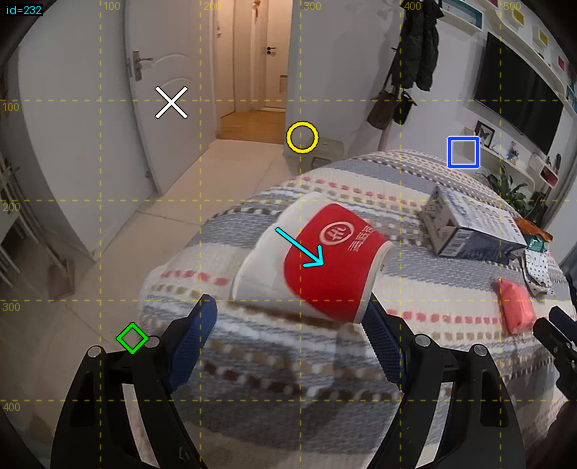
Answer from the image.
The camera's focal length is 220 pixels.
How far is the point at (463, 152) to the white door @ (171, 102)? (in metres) 2.22
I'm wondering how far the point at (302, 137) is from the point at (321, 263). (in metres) 1.69
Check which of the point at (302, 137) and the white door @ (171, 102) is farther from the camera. point at (302, 137)
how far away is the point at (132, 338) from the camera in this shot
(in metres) 0.74
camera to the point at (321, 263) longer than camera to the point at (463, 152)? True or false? False.
